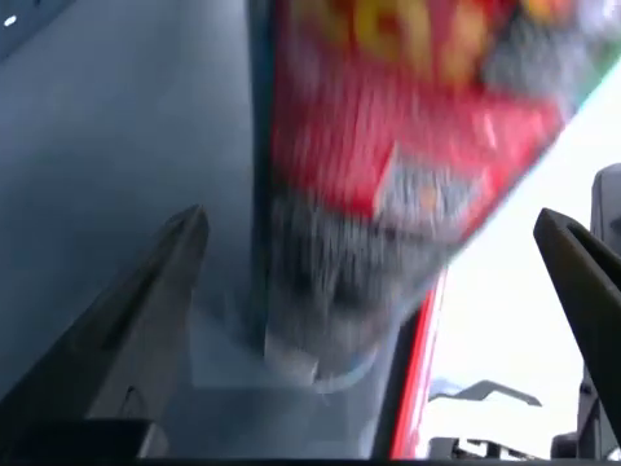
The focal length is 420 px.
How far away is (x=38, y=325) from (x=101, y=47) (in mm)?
203

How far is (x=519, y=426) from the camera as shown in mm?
897

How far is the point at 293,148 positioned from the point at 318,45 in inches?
0.94

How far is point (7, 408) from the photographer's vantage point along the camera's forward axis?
0.225 ft

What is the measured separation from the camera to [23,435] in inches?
2.51

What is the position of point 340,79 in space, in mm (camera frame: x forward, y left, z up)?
(82, -6, 29)

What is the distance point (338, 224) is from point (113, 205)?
0.176 metres

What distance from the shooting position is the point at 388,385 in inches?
7.84

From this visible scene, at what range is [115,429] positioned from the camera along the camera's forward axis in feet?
0.208

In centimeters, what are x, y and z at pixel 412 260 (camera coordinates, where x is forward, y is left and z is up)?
(11.1, -2.7, -0.8)

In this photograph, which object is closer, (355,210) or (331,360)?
(355,210)

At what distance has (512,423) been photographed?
89.9cm

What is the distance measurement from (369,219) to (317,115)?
0.028 m

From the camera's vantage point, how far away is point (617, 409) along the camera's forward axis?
84 mm

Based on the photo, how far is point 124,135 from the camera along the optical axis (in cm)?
26.6

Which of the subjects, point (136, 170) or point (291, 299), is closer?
point (291, 299)

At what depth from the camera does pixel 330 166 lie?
95 mm

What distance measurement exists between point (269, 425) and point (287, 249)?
104 millimetres

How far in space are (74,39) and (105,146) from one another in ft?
0.354

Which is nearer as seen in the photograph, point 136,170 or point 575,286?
point 575,286

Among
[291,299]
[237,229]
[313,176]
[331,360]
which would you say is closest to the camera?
[313,176]

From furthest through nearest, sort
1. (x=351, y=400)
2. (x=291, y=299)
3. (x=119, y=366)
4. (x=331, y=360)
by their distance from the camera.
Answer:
(x=351, y=400) → (x=331, y=360) → (x=291, y=299) → (x=119, y=366)

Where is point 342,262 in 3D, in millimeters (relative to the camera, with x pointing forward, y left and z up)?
(114, -9, -8)
